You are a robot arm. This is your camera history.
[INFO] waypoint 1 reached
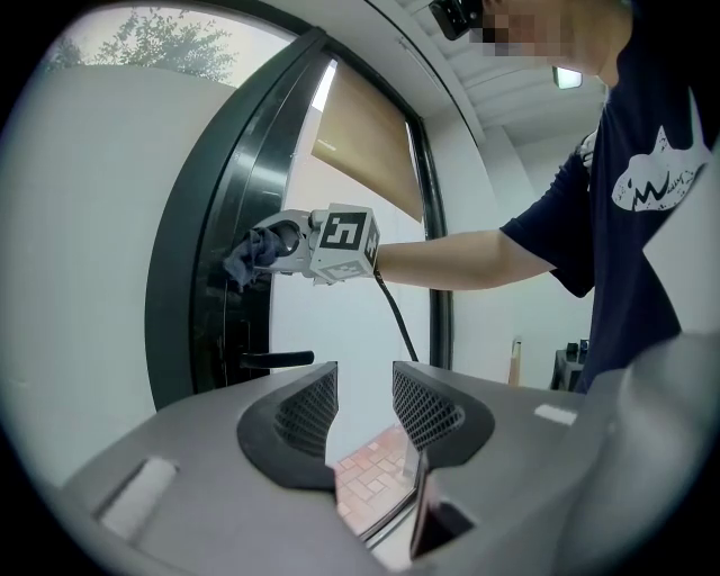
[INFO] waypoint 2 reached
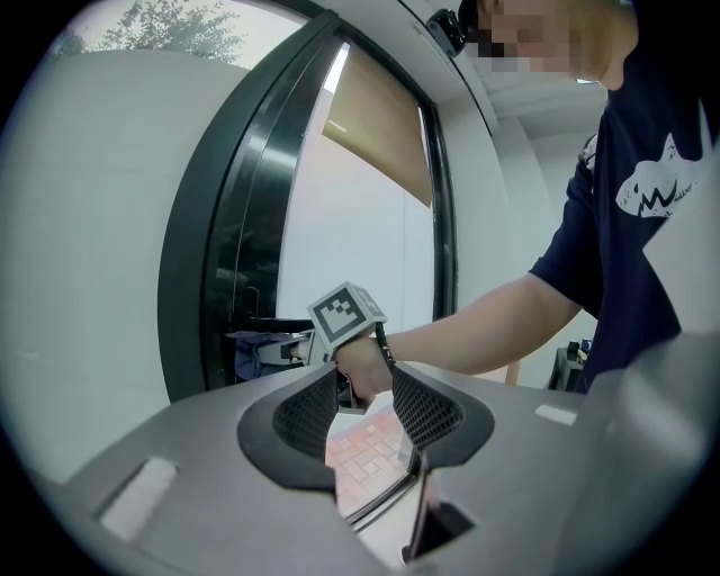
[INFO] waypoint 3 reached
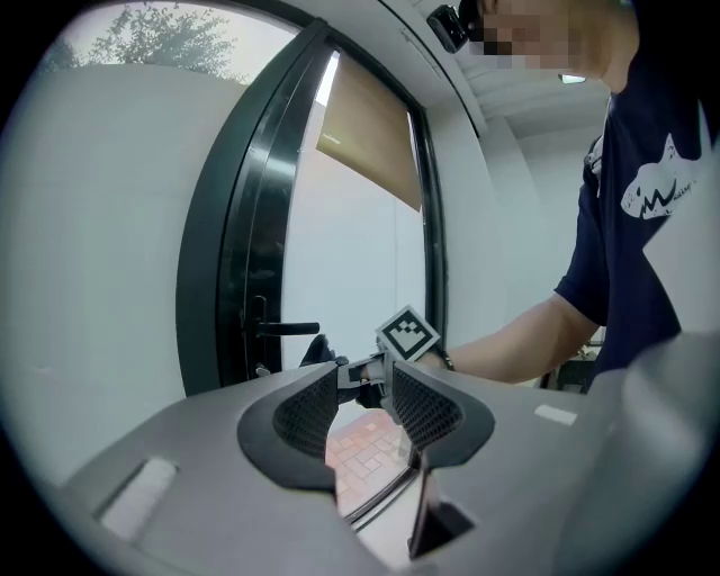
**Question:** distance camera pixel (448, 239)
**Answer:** about 86.2 centimeters

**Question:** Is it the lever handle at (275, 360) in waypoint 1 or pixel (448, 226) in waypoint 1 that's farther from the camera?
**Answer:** pixel (448, 226) in waypoint 1

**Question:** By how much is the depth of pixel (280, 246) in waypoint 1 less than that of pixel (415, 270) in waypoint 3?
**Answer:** 53.4 centimeters

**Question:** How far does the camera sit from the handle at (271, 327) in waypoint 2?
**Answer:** about 23.9 centimeters

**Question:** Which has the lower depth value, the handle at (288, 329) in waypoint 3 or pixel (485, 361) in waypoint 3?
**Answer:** pixel (485, 361) in waypoint 3

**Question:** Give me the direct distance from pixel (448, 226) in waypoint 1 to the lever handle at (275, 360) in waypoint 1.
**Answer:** about 95.9 centimeters

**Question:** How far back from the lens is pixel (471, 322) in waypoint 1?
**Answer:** about 74.6 centimeters

